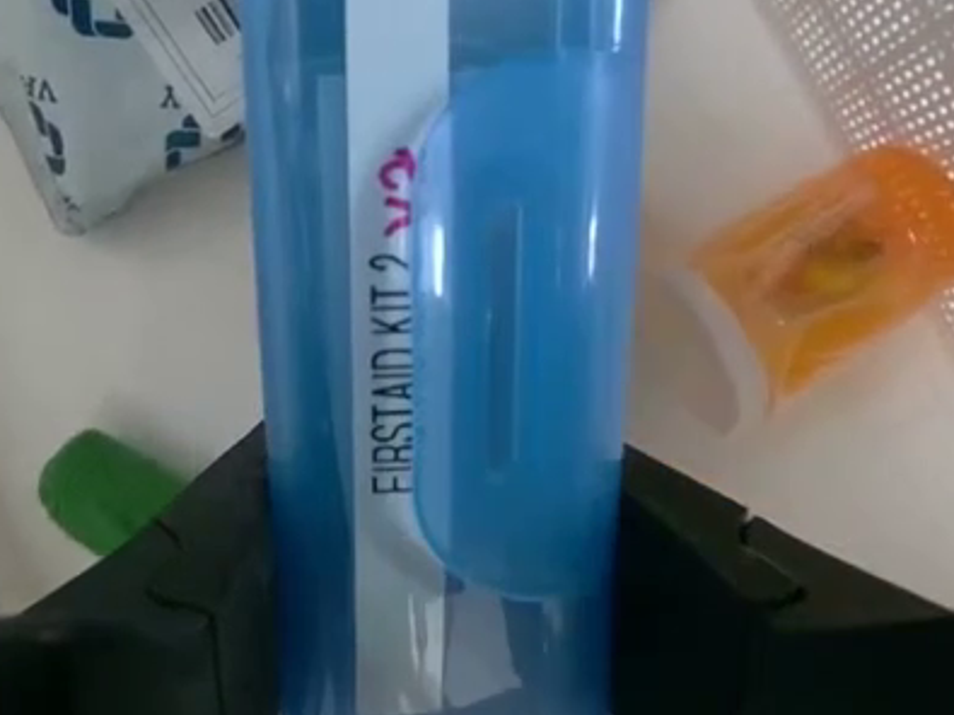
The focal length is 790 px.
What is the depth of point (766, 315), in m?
0.177
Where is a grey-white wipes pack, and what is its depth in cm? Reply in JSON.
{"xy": [73, 25], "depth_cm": 17.9}
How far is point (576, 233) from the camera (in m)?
0.070
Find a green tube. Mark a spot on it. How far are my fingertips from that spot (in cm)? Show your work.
Where the fingertips would meet: at (442, 450), depth ≈ 10.9 cm
Green tube: at (112, 491), depth ≈ 20.1 cm
Ahead = object depth - fingertip depth = 20.1 - 10.9 = 9.2 cm
Right of the fingertips ≈ -7.6 cm
Down from the fingertips ≈ 2.6 cm
Distance = √(ahead² + right² + down²) = √(9.2² + (-7.6)² + 2.6²) = 12.2 cm
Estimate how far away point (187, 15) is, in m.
0.180
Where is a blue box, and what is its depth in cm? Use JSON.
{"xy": [450, 167], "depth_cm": 6.9}
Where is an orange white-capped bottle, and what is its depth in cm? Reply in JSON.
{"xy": [822, 264], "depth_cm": 18.1}
